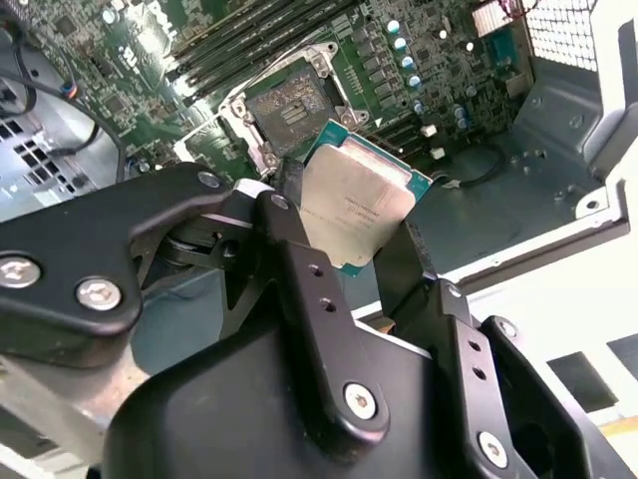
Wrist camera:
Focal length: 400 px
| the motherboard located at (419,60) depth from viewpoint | 0.290 m |
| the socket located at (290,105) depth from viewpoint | 0.306 m |
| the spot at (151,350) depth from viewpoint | 0.320 m |
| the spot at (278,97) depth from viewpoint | 0.302 m |
